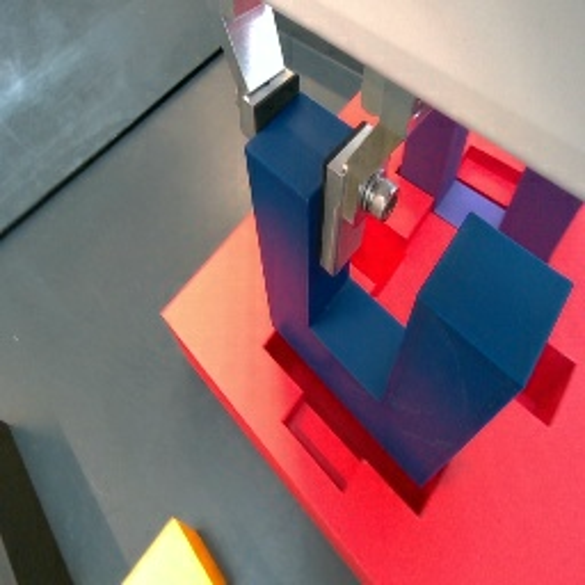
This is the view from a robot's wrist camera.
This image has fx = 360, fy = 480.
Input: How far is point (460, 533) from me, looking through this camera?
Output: ~159 millimeters
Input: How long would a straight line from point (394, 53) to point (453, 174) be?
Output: ~201 millimeters
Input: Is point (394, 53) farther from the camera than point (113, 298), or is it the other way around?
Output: Point (113, 298)
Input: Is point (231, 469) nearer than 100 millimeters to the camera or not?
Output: No
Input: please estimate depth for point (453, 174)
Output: ~247 millimeters
